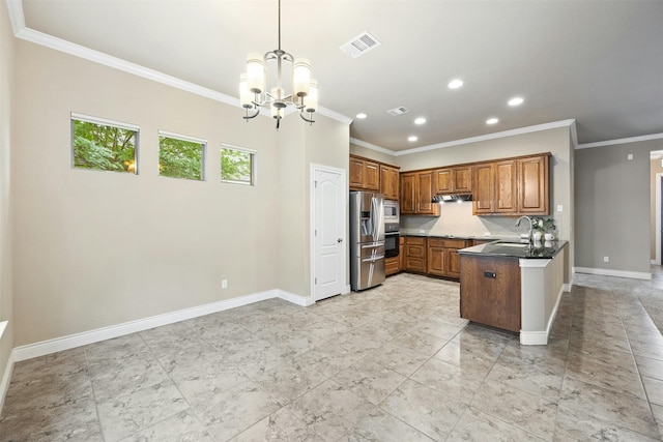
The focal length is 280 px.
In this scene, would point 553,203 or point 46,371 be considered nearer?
point 46,371

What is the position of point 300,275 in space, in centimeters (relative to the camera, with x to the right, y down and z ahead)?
(-48, 87, 437)

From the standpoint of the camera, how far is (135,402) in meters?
2.06

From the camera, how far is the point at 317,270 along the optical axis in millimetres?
4492

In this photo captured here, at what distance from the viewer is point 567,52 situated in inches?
115

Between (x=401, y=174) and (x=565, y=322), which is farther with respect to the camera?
(x=401, y=174)

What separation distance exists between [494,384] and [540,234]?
9.88ft

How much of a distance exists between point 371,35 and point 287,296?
373 cm

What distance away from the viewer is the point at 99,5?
2346mm

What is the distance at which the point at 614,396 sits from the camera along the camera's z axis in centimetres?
208

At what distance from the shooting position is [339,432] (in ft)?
5.76

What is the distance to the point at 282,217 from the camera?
4703mm

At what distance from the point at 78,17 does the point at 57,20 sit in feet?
0.74

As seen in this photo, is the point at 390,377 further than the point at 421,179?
No

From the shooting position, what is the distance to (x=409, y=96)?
4.05 meters

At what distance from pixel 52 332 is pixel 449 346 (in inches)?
160

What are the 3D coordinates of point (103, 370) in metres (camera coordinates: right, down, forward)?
(-2.05, 1.34, 2.49)

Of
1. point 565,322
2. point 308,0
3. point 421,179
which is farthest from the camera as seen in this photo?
point 421,179

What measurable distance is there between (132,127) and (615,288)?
8225mm

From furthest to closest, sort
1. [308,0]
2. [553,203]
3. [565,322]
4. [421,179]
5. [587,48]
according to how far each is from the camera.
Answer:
[421,179], [553,203], [565,322], [587,48], [308,0]

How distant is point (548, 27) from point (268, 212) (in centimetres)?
404

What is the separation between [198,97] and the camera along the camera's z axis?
151 inches

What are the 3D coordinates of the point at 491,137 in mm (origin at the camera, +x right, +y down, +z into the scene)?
(3374, -1769, 5848)
